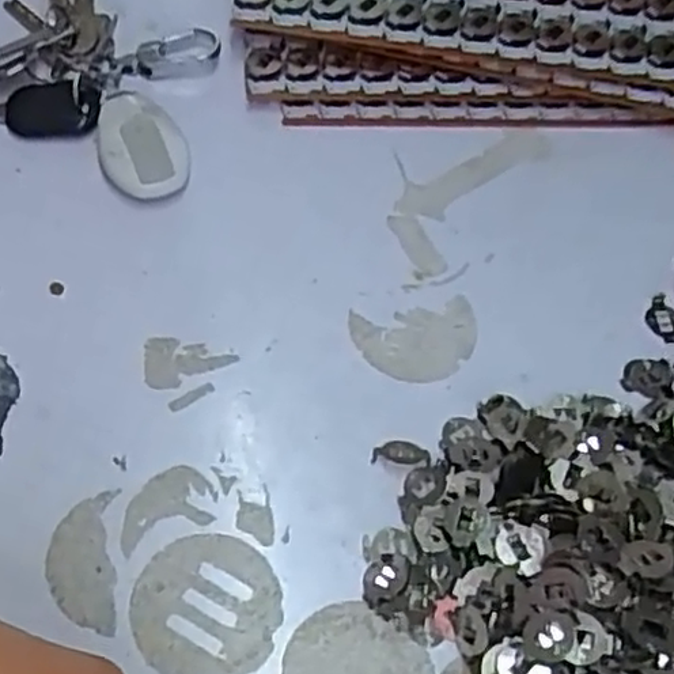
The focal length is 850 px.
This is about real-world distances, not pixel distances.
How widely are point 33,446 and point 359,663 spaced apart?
0.149 m

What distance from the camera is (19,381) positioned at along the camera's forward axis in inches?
13.22

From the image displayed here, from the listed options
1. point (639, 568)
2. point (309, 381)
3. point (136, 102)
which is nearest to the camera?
point (639, 568)

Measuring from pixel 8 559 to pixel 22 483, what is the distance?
0.029 metres

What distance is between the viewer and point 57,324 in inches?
13.85

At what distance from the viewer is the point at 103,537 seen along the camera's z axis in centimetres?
31.0

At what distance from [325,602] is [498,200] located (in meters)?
0.201

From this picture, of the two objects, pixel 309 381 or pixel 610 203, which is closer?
pixel 309 381

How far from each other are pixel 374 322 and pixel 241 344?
58 mm

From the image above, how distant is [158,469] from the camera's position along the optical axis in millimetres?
325

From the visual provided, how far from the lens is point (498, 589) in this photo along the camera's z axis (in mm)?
299

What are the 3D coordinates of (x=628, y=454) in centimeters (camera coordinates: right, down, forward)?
(10.9, 4.5, 32.8)

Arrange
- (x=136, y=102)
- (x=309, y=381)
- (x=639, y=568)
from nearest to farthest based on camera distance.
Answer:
(x=639, y=568)
(x=309, y=381)
(x=136, y=102)

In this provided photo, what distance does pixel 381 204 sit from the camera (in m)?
0.398

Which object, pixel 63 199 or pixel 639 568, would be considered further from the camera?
pixel 63 199

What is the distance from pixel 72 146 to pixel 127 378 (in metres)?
0.121

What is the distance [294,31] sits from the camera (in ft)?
1.374

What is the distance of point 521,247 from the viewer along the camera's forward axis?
392mm

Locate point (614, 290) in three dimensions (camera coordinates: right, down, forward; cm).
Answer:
(12.1, -2.0, 38.7)

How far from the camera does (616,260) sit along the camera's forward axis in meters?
0.393

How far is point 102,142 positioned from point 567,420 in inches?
9.26

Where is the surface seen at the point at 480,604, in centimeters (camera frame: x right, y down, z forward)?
(5.1, 9.5, 30.1)

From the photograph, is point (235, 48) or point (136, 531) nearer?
point (136, 531)
